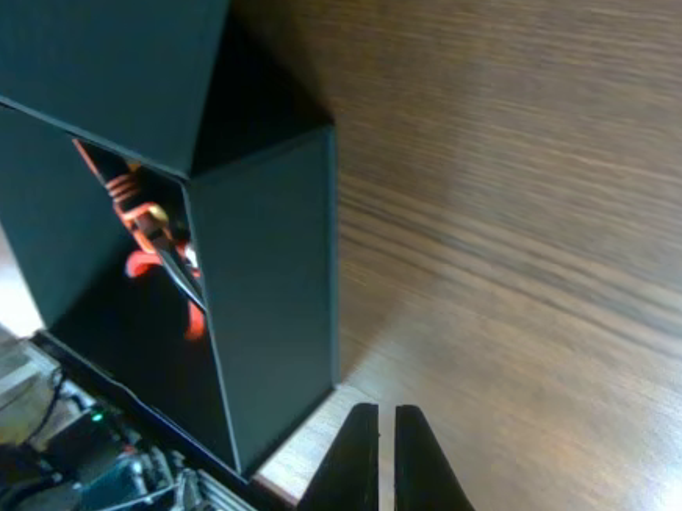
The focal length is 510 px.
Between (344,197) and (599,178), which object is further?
(344,197)

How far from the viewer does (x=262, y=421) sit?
28.1cm

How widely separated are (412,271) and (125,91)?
14.2 cm

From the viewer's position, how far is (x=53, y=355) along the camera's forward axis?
0.643 m

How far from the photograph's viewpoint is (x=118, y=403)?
576 mm

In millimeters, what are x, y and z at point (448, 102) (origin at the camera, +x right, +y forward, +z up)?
(42, 192, 59)

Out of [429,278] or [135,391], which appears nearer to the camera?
[429,278]

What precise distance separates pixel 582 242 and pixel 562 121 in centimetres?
4.7

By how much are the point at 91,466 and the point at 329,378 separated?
375 millimetres

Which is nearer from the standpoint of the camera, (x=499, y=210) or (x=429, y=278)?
(x=499, y=210)

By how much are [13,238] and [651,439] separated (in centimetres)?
37.1

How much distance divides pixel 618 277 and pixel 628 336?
2.7cm

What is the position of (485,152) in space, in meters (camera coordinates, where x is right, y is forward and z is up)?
(0.056, 0.192, 0.040)

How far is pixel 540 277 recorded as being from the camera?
203 millimetres

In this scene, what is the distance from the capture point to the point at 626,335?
19.1 centimetres

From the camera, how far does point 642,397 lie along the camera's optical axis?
0.654 ft

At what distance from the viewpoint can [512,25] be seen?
16.4cm

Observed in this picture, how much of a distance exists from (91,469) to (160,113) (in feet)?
1.677

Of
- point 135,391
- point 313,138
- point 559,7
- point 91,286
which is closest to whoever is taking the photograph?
point 559,7

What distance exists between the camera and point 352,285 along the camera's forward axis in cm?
27.7

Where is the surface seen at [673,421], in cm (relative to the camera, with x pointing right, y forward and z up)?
(13.5, 19.5, -6.7)

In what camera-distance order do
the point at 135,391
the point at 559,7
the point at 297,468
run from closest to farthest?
the point at 559,7, the point at 135,391, the point at 297,468

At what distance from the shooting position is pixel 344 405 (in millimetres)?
340
